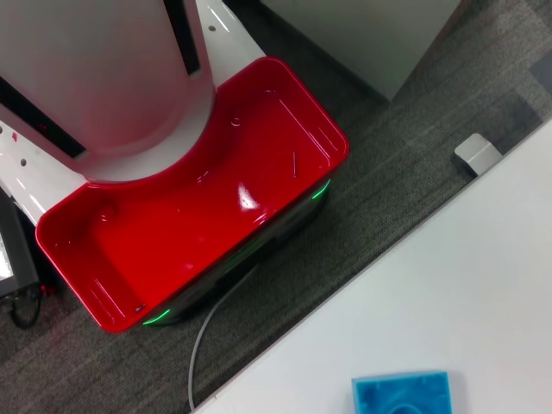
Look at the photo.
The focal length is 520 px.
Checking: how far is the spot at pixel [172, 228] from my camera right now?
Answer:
Approximately 673 mm
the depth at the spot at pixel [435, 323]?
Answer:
Approximately 187 mm
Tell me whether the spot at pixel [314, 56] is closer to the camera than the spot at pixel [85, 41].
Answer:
No
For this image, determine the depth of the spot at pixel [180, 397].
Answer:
Approximately 858 mm
